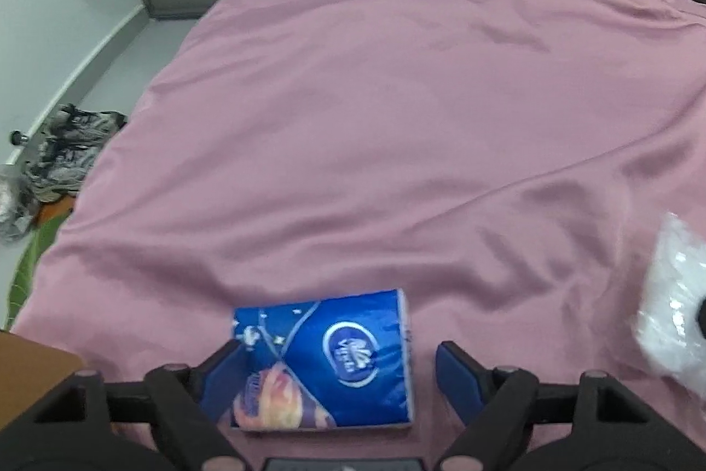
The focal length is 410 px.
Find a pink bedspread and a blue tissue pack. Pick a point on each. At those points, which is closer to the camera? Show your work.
Pink bedspread: pixel (470, 120), depth ≈ 20.5 cm
Blue tissue pack: pixel (327, 362), depth ≈ 14.9 cm
Compare the depths: 14.9 < 20.5
Answer: blue tissue pack
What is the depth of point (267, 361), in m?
0.152
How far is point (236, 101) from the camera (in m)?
0.232
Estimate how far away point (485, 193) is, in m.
0.184
